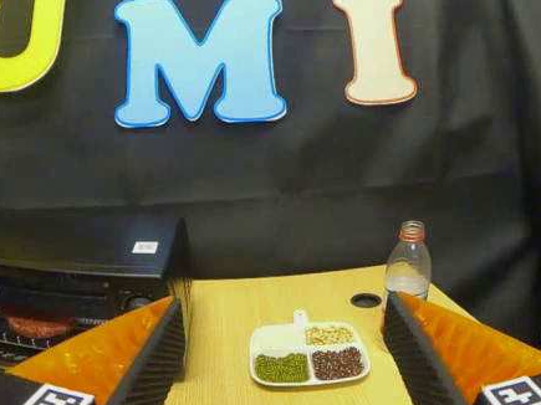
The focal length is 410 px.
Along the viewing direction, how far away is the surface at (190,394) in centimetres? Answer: 43.9
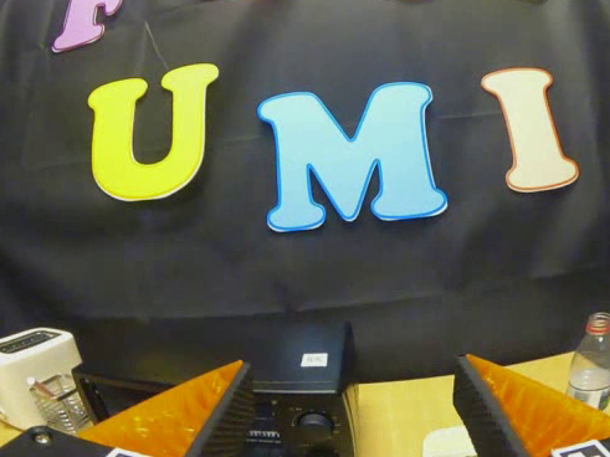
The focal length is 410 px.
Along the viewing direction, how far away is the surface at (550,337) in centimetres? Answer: 62.6
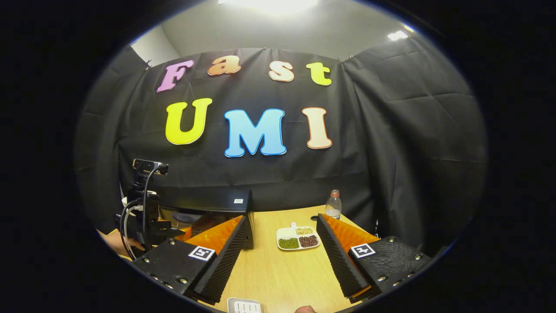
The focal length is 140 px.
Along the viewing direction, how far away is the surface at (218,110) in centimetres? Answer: 66.8
